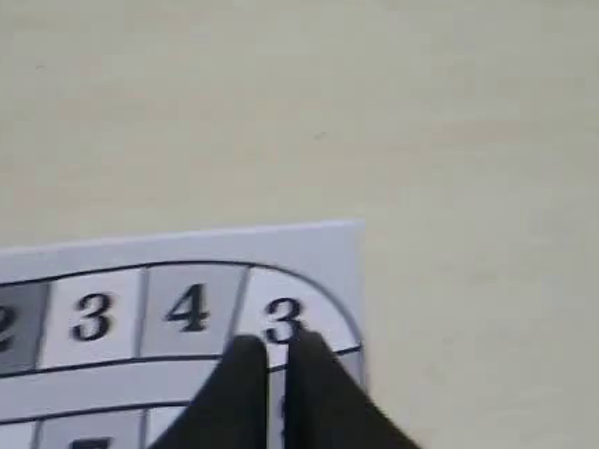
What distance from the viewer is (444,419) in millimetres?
286

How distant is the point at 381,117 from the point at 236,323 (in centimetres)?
14.6

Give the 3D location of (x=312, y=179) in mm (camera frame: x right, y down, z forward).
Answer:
(7, -24, 356)

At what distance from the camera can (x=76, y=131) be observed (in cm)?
37.9

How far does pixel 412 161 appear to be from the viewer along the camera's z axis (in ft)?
1.187

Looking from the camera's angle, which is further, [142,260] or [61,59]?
[61,59]

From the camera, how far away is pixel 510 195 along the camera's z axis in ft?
1.143

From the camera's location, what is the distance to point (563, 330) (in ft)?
1.010

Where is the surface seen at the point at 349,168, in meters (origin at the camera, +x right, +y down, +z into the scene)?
(0.026, -0.030, 0.360)

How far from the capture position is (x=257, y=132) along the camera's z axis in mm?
375

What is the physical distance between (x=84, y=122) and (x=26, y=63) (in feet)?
0.226

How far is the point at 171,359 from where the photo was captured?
301 millimetres

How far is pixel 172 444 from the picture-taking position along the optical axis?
0.080m

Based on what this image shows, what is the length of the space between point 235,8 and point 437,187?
0.605 ft

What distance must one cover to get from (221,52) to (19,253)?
17.1 centimetres

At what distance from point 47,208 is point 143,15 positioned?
157 millimetres

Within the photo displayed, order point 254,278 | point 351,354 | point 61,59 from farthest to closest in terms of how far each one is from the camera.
point 61,59 > point 254,278 > point 351,354

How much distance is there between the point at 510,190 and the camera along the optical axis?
350 mm

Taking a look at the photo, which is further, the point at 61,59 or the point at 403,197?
the point at 61,59

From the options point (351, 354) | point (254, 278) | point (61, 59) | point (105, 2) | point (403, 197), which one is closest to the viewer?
point (351, 354)

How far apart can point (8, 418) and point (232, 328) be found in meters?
0.104

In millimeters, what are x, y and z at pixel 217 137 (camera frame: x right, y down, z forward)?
(-45, -48, 374)

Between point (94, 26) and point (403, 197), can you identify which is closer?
point (403, 197)
